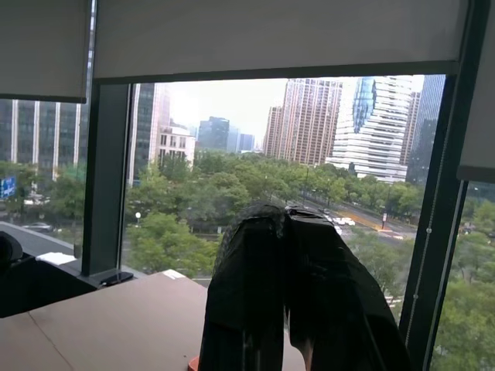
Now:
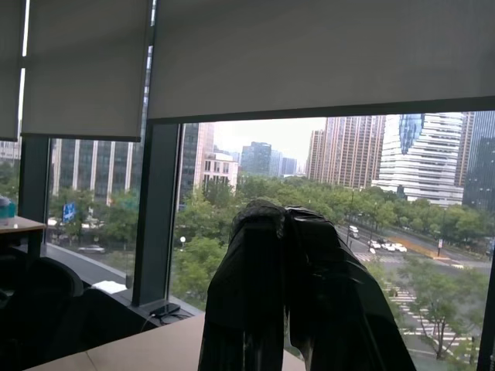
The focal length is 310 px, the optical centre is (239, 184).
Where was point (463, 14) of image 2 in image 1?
out of view
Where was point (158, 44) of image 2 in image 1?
out of view
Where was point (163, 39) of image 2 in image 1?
out of view
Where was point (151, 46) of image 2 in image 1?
out of view
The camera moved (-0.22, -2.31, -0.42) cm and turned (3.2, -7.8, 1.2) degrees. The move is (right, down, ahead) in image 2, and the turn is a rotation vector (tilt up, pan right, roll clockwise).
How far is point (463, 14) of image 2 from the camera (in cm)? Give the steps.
In image 1: out of view, so can't triangulate
Depth ~ 46.8 cm
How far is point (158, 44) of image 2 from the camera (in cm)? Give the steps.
In image 1: out of view, so can't triangulate
Depth ~ 91.4 cm
